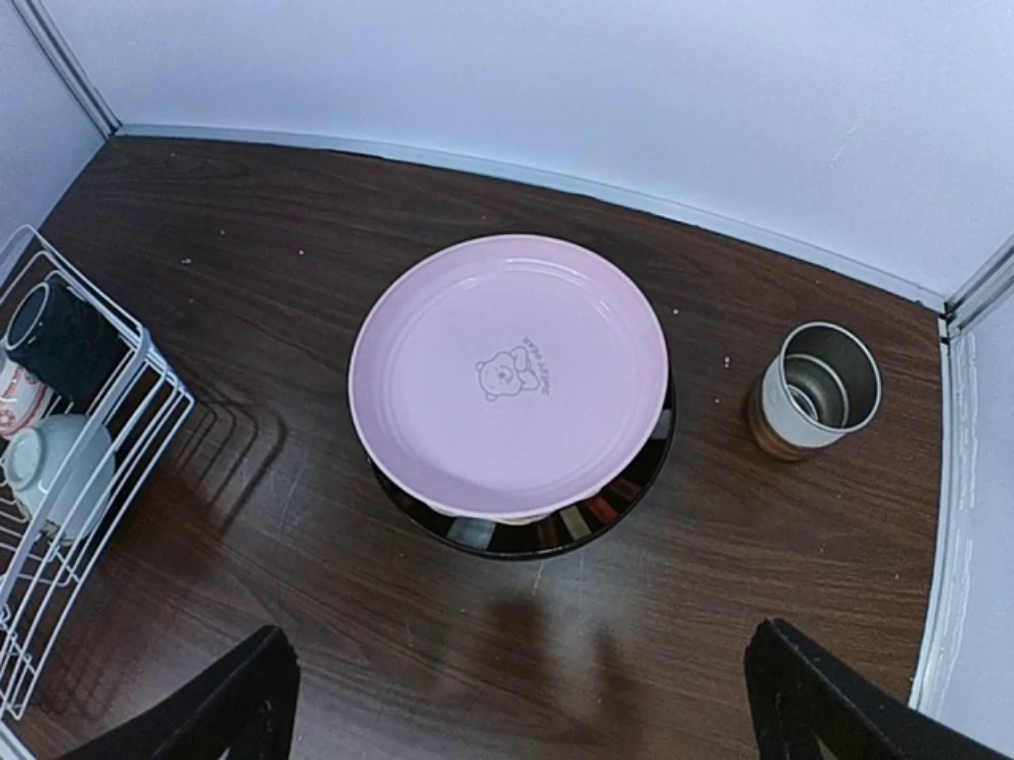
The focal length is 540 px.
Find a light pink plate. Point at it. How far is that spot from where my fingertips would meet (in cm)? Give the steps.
Where the fingertips would meet: at (523, 664), depth ≈ 9.2 cm
Light pink plate: at (507, 372), depth ≈ 34.8 cm
Ahead = object depth - fingertip depth = 34.8 - 9.2 = 25.6 cm
Right of the fingertips ≈ -0.6 cm
Down from the fingertips ≈ -5.7 cm
Straight-line distance = √(ahead² + right² + down²) = √(25.6² + (-0.6)² + (-5.7)²) = 26.2 cm
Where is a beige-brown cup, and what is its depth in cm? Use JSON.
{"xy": [816, 388], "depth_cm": 35.7}
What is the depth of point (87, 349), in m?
0.369
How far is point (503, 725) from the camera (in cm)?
30.1
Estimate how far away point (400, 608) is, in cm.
33.8
